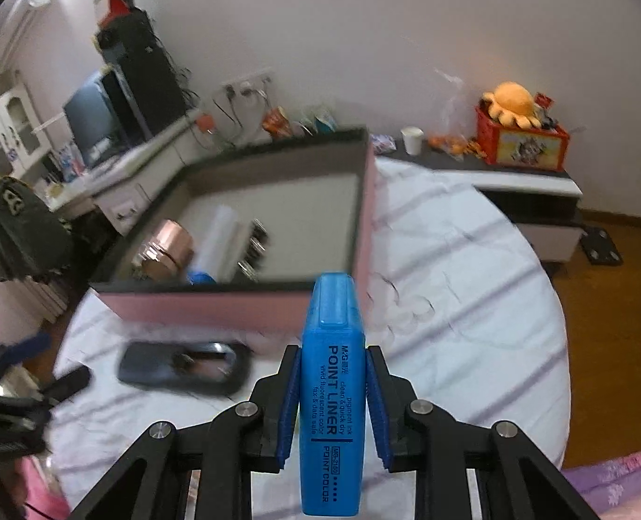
1. What's the range from the camera to the point at (88, 271)?
45.0 inches.
2. Work out how far the blue highlighter at (334, 384) is from the camera's viewpoint.
4.0 inches.
3. Estimate depth: the low shelf at (524, 183).
29.5 inches.
